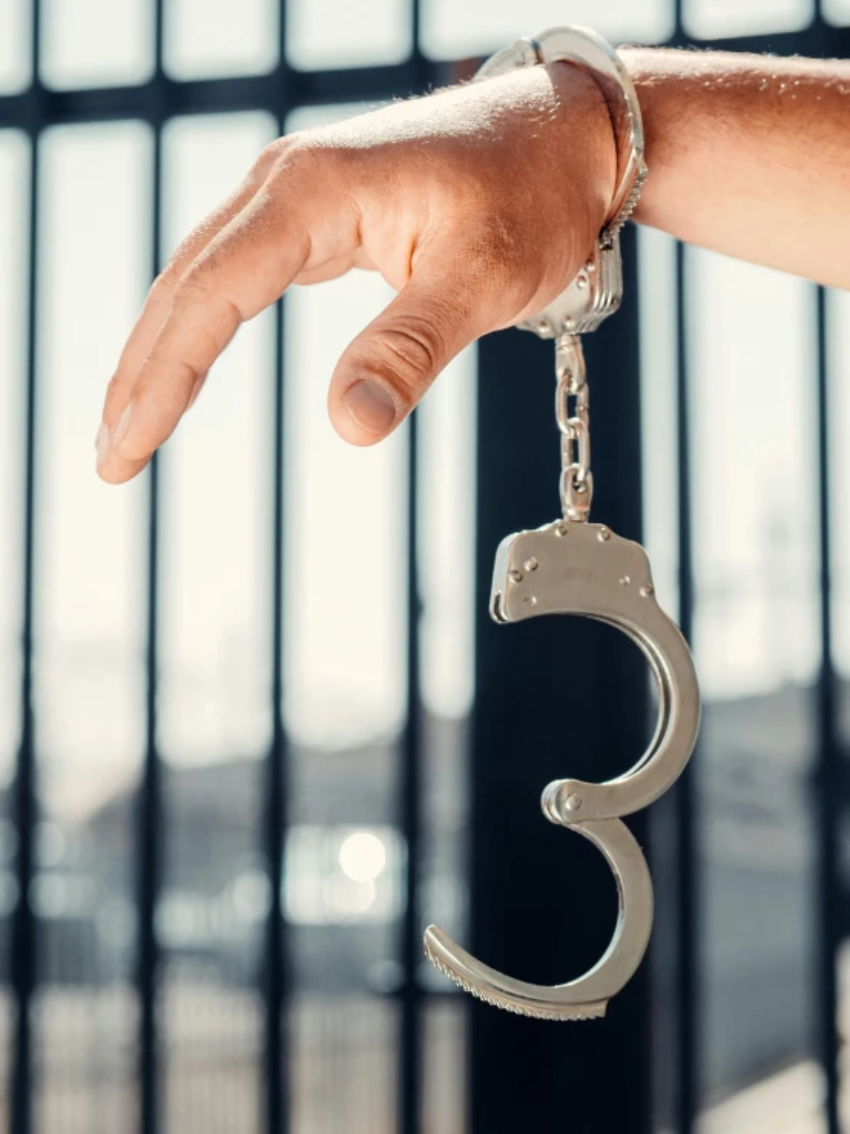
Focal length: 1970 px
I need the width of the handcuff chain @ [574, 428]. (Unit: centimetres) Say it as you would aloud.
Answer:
one centimetre
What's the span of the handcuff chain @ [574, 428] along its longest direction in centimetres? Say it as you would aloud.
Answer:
five centimetres
